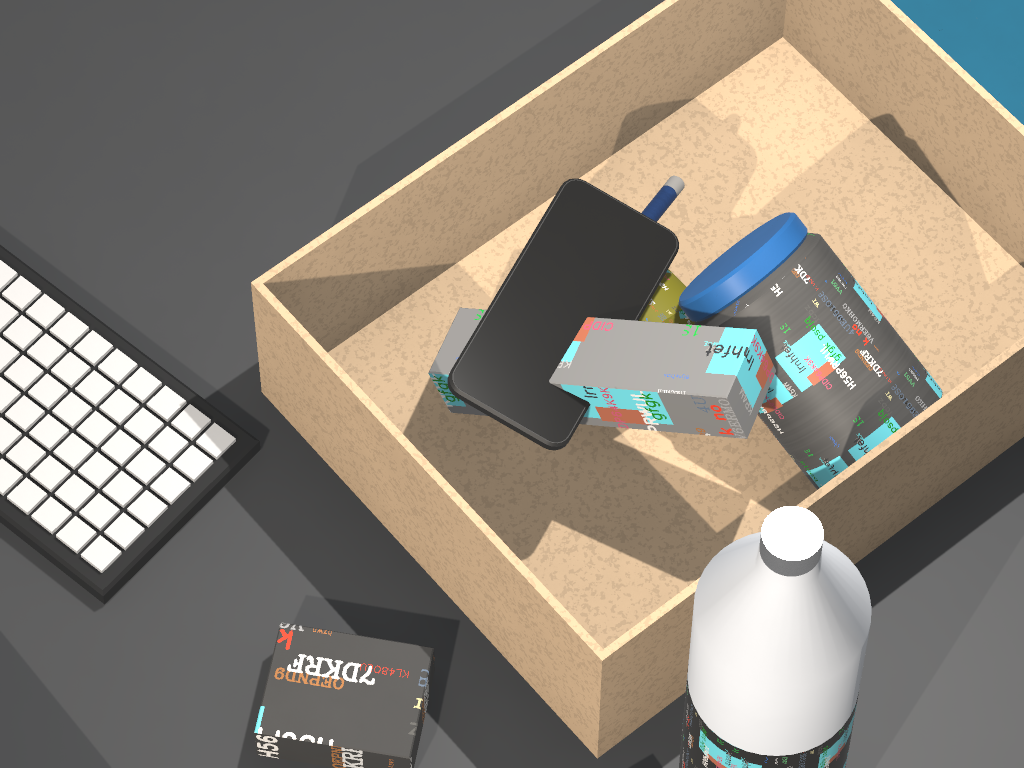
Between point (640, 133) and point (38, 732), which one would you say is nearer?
point (38, 732)

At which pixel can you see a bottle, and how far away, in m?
[775,651], 1.981 m

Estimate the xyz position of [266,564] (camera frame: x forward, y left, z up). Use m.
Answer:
(2.289, 0.138, -0.101)

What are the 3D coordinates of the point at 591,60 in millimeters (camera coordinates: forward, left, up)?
(2318, -45, 184)

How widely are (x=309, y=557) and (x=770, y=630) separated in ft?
1.30

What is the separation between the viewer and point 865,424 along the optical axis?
88.03 inches

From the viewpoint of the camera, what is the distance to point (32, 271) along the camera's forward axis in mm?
2369

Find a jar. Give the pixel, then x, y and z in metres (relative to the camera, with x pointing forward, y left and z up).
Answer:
[814, 346], at (2.229, -0.166, 0.021)

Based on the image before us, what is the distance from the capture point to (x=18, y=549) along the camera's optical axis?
90.28 inches

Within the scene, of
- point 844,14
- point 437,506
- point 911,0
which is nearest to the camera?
point 437,506

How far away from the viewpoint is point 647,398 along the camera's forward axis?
7.257 feet

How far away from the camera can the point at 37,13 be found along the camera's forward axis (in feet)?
8.13

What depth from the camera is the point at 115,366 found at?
233.4 centimetres

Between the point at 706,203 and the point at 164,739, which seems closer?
the point at 164,739

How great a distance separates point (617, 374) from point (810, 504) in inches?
5.21

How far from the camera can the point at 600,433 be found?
7.640 feet

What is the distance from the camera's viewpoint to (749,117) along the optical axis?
243.9 cm

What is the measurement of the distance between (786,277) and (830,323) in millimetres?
35

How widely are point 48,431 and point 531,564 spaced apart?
285 mm
